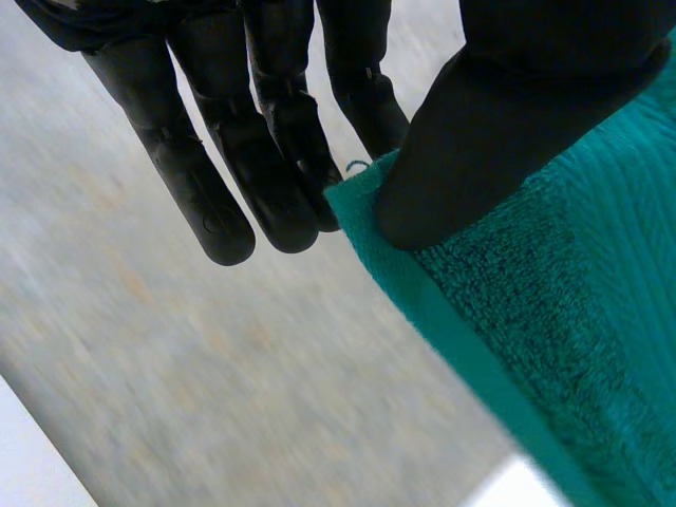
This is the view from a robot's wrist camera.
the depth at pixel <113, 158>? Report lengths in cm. 67.1 cm
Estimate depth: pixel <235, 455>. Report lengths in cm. 61.0 cm
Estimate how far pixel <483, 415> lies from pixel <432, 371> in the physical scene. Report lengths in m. 0.106 m
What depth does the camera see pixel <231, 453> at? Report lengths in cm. 61.0 cm
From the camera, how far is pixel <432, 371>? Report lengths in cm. 65.7 cm
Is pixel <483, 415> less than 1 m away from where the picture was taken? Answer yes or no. yes
